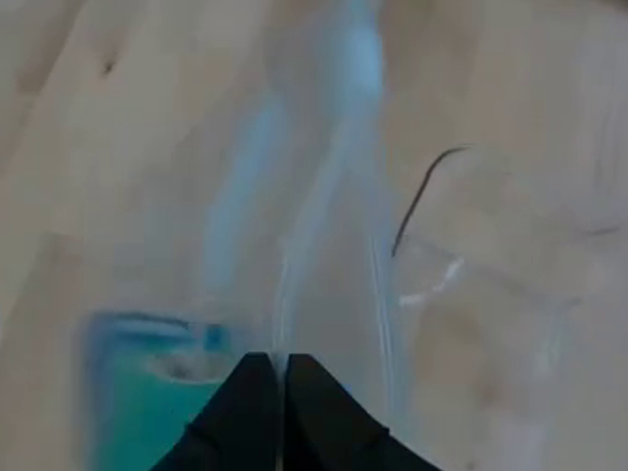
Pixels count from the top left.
I want to know how far point [545, 295] is from point [185, 287]. Report lengths in meters. Digits only.
Answer: 0.256
Estimate the distance from the camera to point [228, 246]. Report lengths in meters. Digits only.
Answer: 0.407
Where along the depth axis is point [587, 148], counting from the camera? Report lengths in meters. Digits only.
Answer: 0.520
Along the viewing direction, how far away is point [545, 295]? Report lengths in meters. Digits only.
Answer: 0.462
Given point [185, 287] and point [502, 229], return the one closer to the camera.
Answer: point [185, 287]
Measure point [587, 148] to point [436, 110], straight line. Report lengths in meters. Digits only.
Answer: 0.124
Say the depth of point [436, 110]. Report lengths in meters. Digits only.
Answer: 0.494
camera to point [300, 8] distance pls
Report lengths in meters. Digits only.
Answer: 0.495
